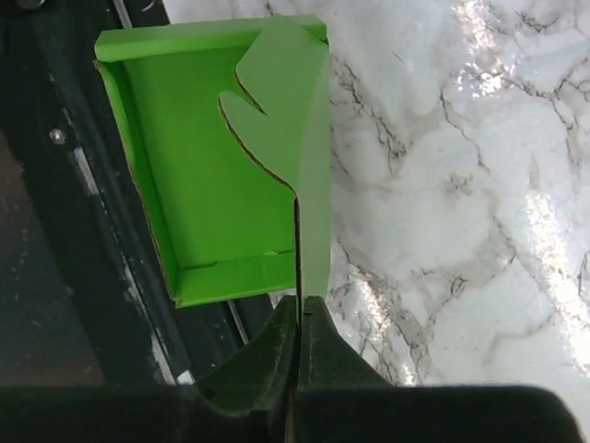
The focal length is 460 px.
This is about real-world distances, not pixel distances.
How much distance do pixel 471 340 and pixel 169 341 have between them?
0.218 meters

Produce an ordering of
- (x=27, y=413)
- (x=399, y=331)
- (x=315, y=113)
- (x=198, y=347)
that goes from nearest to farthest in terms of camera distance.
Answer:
1. (x=27, y=413)
2. (x=315, y=113)
3. (x=399, y=331)
4. (x=198, y=347)

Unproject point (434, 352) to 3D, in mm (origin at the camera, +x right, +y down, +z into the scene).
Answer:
(90, 84, 286)

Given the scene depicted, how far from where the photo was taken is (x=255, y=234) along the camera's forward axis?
24.0cm

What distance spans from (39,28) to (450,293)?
0.337 meters

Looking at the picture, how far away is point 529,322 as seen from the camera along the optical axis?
26.5cm

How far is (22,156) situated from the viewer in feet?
1.190

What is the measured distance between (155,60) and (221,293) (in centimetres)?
11.5

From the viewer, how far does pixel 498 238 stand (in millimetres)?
265

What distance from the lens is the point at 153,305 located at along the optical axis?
34.8cm

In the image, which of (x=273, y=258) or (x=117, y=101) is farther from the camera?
(x=273, y=258)

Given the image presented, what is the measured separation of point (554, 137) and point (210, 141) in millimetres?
187

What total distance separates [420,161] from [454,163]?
2.0 cm

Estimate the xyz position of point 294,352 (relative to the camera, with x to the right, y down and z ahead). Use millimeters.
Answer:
(0, 28, 97)

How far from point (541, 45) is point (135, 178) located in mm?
220

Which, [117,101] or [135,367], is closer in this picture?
[117,101]

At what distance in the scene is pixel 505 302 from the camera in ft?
0.881

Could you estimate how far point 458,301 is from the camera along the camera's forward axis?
27.7 cm

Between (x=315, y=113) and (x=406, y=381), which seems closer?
(x=315, y=113)

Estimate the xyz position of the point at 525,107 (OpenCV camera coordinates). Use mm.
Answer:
(128, -64, 251)

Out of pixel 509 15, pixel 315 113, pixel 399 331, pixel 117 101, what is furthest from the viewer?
pixel 399 331

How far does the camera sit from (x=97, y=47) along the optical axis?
15.8cm

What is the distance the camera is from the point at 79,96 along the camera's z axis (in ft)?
1.117
